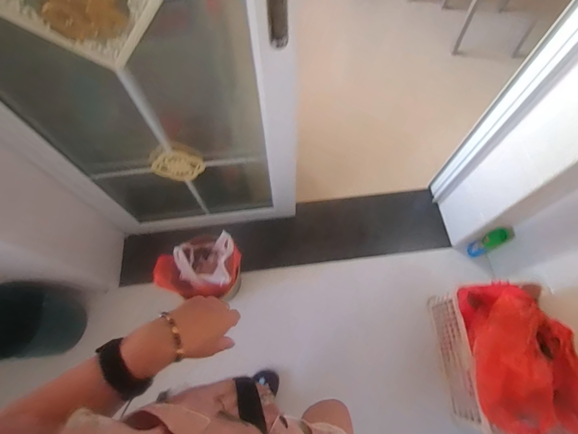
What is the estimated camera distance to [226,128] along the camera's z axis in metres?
1.275

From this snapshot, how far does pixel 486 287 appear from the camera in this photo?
1055 mm

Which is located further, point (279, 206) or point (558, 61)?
point (279, 206)

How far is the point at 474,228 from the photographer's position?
1.263 metres

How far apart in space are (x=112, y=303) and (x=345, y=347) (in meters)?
1.008

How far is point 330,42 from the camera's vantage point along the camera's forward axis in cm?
236.2

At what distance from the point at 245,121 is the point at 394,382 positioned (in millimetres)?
1245

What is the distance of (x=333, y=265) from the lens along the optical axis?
144.5 cm

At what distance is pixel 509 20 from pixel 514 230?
4.514 feet

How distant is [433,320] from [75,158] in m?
1.458

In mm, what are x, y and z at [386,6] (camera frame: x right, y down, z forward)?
(626, -1355, 2110)

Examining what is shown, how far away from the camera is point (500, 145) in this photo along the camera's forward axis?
1.057 meters

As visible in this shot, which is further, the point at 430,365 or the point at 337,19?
the point at 337,19

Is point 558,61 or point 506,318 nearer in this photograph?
point 558,61

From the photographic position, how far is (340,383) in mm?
1447

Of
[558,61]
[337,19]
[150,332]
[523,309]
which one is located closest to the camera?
[150,332]

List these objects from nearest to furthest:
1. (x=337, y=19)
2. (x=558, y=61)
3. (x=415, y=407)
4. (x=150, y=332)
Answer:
1. (x=150, y=332)
2. (x=558, y=61)
3. (x=415, y=407)
4. (x=337, y=19)

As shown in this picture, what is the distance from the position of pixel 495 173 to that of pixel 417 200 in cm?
38.9

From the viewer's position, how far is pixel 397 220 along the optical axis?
1.455 meters

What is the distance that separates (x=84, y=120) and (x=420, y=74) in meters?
2.119

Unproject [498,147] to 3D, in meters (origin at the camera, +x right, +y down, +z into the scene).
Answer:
(0.683, -0.227, 1.067)

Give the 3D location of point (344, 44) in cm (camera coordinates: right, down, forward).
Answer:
(39.3, -121.9, 231.8)

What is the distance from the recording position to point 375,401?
139.1 centimetres
